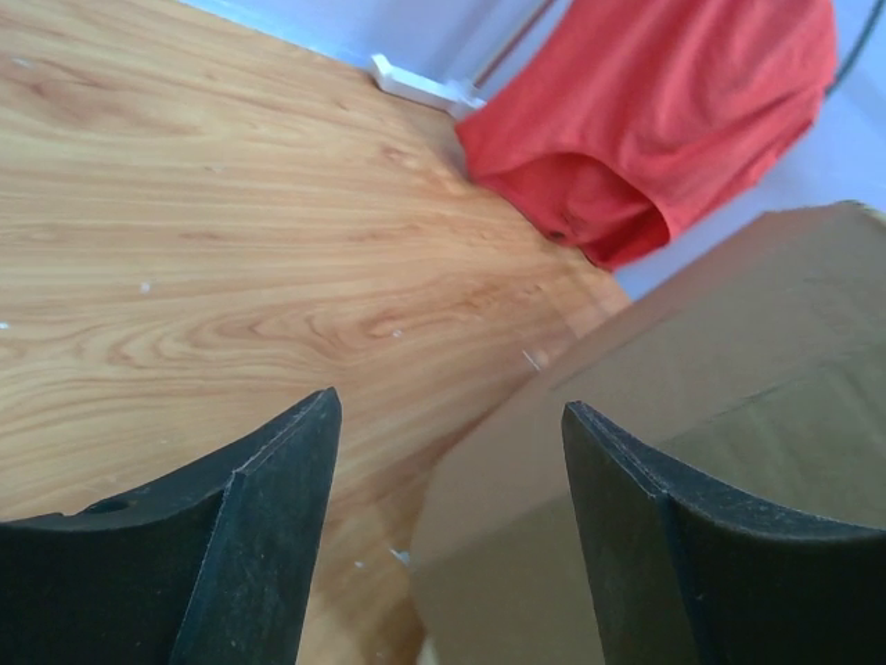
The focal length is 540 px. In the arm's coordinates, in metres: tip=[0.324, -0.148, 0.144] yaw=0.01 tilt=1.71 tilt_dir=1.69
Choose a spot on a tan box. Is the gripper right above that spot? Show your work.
Tan box: at (767, 409)
Where the gripper would land: (245, 582)
Gap right in the picture ≈ 0.074 m
Gap up in the picture ≈ 0.003 m
Picture right, in the arm's axes = (cos(yaw), sin(yaw)) = (cos(0.01), sin(0.01)) = (1.000, 0.010)
Picture up, in the arm's axes = (-sin(yaw), cos(yaw)) = (-0.010, 1.000)
Move = gap right × picture right + gap up × picture up = 0.074 × (1.000, 0.010) + 0.003 × (-0.010, 1.000) = (0.074, 0.004) m
Target = tip + move = (0.324, -0.148) + (0.074, 0.004) = (0.398, -0.144) m
Distance to move = √(0.074² + 0.004²) = 0.074 m
Lined up (within 0.02 m)? 0.074 ≥ 0.02, so no
